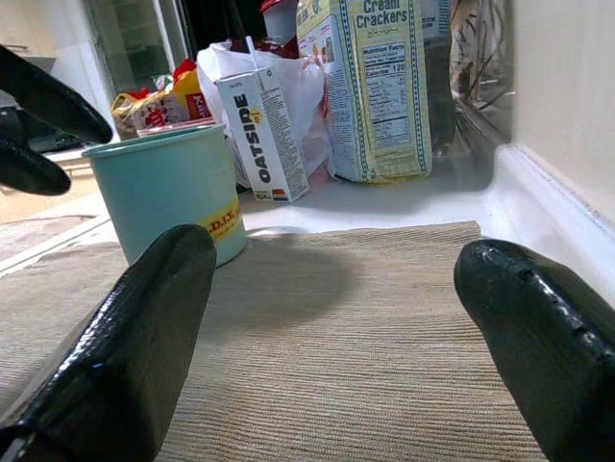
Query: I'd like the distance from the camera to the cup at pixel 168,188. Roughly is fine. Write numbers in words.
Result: twenty centimetres
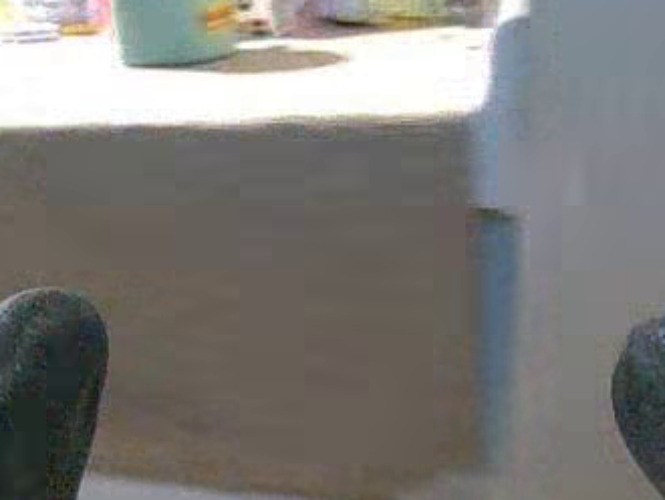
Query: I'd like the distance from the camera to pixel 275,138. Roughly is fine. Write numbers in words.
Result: thirty-one centimetres
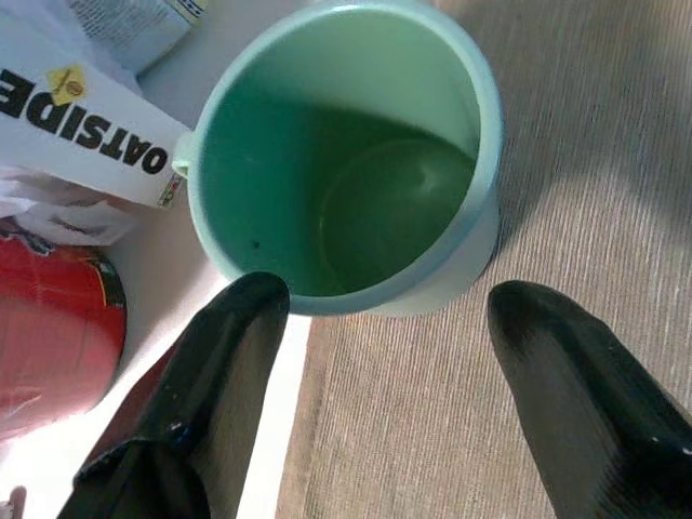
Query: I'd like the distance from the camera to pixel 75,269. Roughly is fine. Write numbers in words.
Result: twenty centimetres
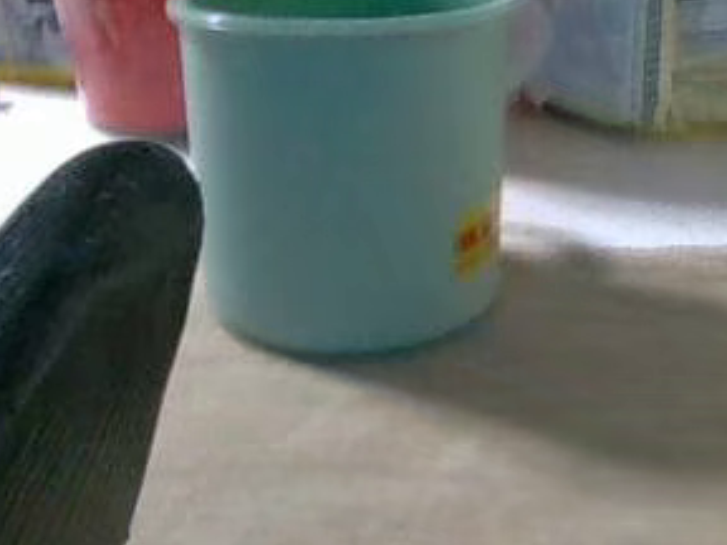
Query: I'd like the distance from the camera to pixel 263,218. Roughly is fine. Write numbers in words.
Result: twenty-three centimetres
